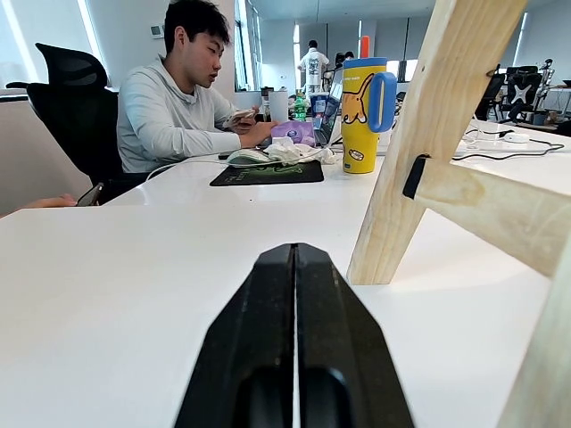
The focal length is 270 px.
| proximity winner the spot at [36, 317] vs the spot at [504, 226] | the spot at [504, 226] |
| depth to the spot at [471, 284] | 234 mm |
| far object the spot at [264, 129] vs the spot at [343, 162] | the spot at [264, 129] |
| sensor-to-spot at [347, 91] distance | 525 mm |
